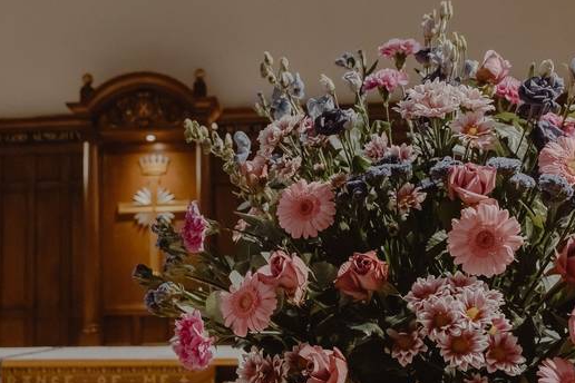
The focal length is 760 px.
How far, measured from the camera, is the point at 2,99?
24.1 feet

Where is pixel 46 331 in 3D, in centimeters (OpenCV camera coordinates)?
(-225, 131, 697)

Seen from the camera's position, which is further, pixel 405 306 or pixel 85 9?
pixel 85 9

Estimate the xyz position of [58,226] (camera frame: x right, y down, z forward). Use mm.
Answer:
(-2174, 333, 7135)

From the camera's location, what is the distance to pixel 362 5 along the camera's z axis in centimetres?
730

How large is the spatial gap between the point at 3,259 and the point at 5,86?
169 centimetres

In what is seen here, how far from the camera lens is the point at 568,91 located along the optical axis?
113 centimetres

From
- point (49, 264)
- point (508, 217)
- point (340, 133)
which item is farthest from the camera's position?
point (49, 264)

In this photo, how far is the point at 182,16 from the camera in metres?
7.39

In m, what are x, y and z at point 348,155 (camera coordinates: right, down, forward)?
(0.09, -0.05, 1.17)

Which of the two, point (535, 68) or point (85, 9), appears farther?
point (85, 9)

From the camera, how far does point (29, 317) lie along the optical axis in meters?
6.99

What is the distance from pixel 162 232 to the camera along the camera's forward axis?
1154mm

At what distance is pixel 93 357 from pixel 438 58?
2455mm

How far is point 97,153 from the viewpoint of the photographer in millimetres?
6972

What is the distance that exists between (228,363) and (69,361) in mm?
866

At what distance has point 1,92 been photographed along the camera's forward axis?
24.1 feet

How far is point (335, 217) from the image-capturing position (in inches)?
43.8

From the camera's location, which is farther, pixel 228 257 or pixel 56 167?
pixel 56 167

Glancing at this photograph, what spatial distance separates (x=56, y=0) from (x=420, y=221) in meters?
7.07

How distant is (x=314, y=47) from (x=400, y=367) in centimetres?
644

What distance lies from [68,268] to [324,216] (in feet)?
21.0

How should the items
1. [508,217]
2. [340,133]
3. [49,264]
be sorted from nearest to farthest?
1. [508,217]
2. [340,133]
3. [49,264]
